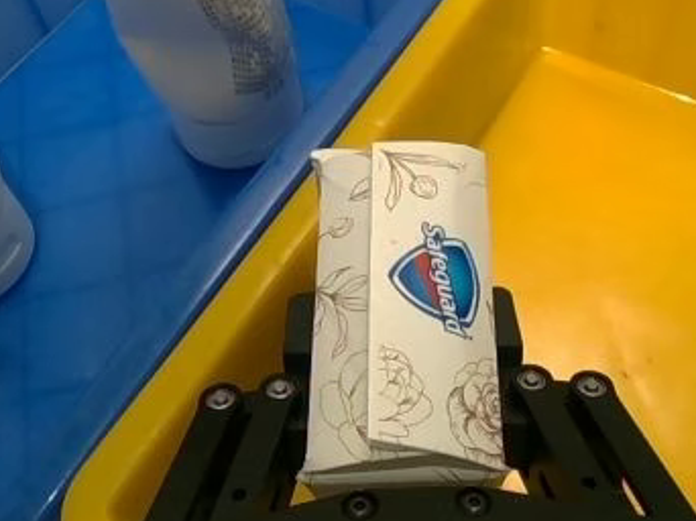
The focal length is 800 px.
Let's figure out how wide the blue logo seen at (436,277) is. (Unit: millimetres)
About 17 millimetres across.
